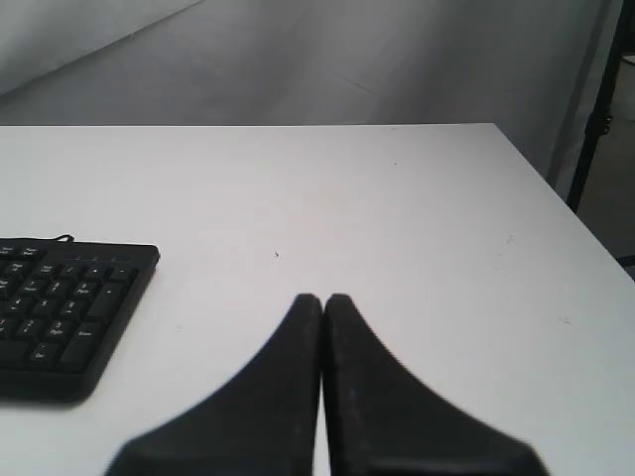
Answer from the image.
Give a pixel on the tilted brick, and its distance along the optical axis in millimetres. I don't see a tilted brick.
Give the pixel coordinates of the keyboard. [74, 301]
